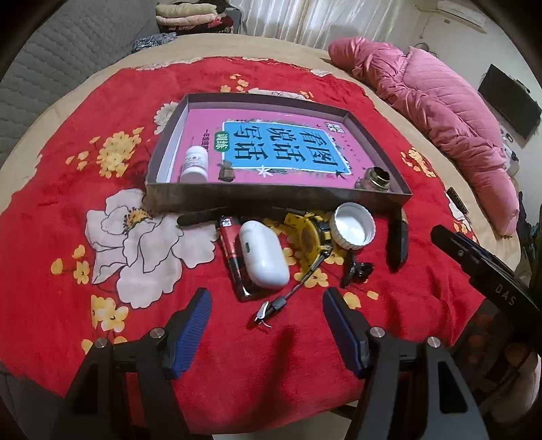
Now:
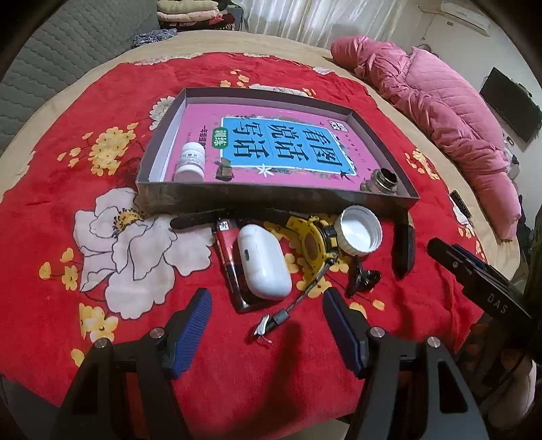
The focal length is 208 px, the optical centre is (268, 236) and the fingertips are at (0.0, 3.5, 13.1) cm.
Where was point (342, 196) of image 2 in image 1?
[337, 193]
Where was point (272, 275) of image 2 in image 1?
[270, 265]
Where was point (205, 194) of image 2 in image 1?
[209, 194]
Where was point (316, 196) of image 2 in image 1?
[312, 195]
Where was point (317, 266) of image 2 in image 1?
[312, 258]
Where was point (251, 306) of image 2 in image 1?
[252, 294]
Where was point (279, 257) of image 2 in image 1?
[278, 251]
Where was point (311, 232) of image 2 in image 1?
[307, 226]
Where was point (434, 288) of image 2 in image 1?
[429, 281]
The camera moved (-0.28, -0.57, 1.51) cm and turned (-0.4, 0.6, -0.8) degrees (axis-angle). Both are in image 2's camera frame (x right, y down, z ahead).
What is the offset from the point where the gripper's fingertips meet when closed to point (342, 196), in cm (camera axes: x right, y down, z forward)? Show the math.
Match in image 1: (337, 193)
Lens distortion: small
Corrected for the turn = (337, 193) rotated by (0.4, -0.6, 0.8) degrees = (335, 193)
Shift in x = 335 - 342 = -7 px, too small to triangulate
Depth by eye ≈ 18.2 cm
Right of the camera ≈ 6.9 cm
Down from the camera ≈ -3.8 cm
Offset = (right, down, depth) - fingertips = (6.9, -3.8, 18.2) - (0.0, 3.5, 13.1) = (6.9, -7.3, 5.1) cm
Would the fingertips close on that exact spot? no
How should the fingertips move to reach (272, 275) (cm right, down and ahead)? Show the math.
Match in image 1: (270, 265)
Lens distortion: small
Corrected for the turn = (270, 265) rotated by (0.4, -0.6, 0.8) degrees = (267, 264)
Shift in y = 264 - 275 = -11 px
Pixels from centre = 264 - 236 = 28 px
Depth = (focal length · move down - pixels from centre · move ahead) / shift = (208 · (-0.57) - 28 · 1.51) / (-11) = (-118.56 - 42.28) / (-11) = -160.84 / (-11) = 14.6 cm
Right of the camera = (x - centre x) · depth / focal length = (272 - 268) · 14.6 / 208 = 0.3 cm
Down from the camera = (y - centre y) · depth / focal length = (275 - 236) · 14.6 / 208 = 2.7 cm
Offset = (right, down, depth) - fingertips = (0.3, 2.7, 14.6) - (0.0, 3.5, 13.1) = (0.3, -0.8, 1.5) cm
Would the fingertips close on that exact spot? no
